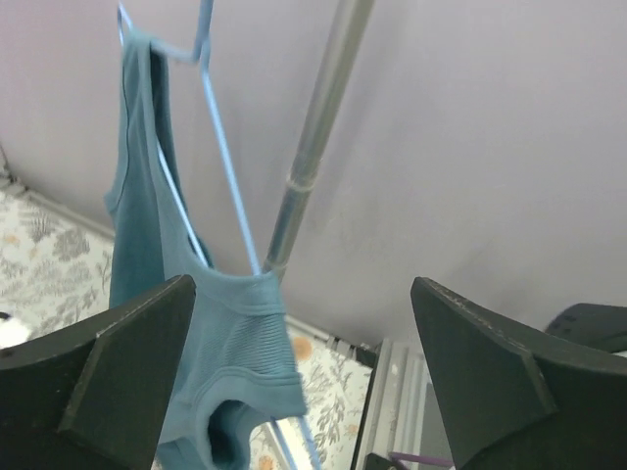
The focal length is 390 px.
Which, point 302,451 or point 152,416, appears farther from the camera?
point 302,451

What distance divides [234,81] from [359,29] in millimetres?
248

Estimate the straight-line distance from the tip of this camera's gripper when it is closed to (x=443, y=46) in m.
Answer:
0.303

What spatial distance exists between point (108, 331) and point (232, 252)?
0.546 meters

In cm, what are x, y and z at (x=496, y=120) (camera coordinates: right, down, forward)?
(18.7, -11.6, 37.5)

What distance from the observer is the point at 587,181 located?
38.9 cm

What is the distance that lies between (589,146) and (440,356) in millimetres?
359

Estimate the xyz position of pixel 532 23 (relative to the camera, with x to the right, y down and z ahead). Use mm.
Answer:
(189, -180, 316)

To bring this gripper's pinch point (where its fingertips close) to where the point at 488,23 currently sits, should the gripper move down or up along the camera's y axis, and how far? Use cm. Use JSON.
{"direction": "up", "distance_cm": 20.3}

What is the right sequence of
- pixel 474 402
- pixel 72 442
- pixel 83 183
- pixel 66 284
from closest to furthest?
pixel 72 442, pixel 474 402, pixel 66 284, pixel 83 183

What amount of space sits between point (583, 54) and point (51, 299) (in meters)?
0.685

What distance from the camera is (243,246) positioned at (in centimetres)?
61.3

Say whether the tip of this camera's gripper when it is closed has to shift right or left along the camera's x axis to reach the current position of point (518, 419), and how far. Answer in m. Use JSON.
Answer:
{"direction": "right", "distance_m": 0.045}

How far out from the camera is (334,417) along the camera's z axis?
0.556 meters

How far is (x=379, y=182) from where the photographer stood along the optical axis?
18.06 inches

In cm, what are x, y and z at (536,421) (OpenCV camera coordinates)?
(4.4, 3.5, 7.2)

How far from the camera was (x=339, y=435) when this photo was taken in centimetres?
54.2

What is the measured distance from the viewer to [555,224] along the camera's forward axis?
0.430m

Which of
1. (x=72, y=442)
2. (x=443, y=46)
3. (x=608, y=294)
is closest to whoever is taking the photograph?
(x=72, y=442)

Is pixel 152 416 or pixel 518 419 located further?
pixel 152 416

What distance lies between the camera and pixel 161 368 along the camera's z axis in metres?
0.118

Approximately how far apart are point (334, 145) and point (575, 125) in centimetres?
23.7

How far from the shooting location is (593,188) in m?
0.392

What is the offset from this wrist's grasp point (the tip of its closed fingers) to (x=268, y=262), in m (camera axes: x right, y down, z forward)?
(-0.035, 0.006, 0.228)

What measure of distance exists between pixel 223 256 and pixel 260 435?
28.0 cm

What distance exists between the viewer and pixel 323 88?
0.248 metres

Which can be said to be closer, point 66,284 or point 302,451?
point 302,451
